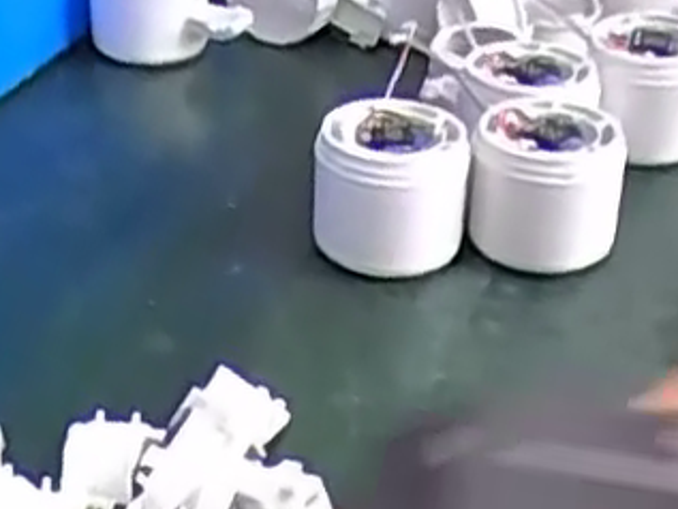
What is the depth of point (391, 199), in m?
0.511
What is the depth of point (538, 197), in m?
0.519
